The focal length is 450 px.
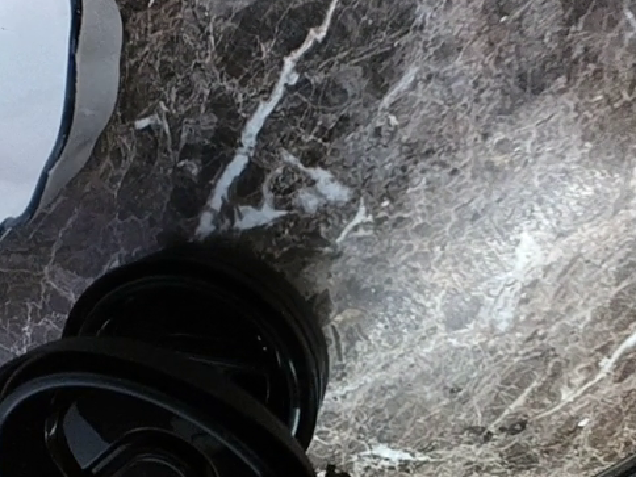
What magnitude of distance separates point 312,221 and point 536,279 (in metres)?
0.085

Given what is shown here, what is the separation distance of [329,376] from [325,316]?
0.087 ft

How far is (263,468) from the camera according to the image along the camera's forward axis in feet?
0.263

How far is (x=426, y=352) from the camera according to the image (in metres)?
0.169

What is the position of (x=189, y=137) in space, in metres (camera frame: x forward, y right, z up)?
(0.156, -0.046, 0.037)

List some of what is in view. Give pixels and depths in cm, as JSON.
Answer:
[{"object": "top lid", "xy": [133, 460], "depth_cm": 9.9}]

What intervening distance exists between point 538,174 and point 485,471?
138mm

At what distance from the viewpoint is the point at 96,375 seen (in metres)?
0.083

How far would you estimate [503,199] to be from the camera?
0.477ft

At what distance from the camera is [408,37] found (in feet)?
0.440

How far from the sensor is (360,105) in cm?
14.4

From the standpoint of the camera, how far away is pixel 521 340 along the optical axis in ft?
0.528

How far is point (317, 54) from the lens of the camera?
140 mm

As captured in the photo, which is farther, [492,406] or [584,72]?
[492,406]

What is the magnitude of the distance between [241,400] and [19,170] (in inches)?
5.77

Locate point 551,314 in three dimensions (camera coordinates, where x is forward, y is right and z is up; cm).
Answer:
(15.5, 9.0, -2.8)

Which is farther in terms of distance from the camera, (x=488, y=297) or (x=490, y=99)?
(x=488, y=297)
